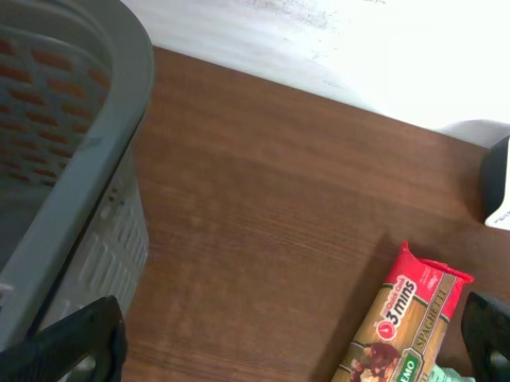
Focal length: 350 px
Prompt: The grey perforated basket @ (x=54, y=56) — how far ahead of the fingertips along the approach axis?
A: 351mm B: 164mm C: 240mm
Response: B

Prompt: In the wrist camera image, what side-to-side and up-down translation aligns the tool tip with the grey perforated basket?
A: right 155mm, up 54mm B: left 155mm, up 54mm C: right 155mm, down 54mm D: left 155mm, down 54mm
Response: B

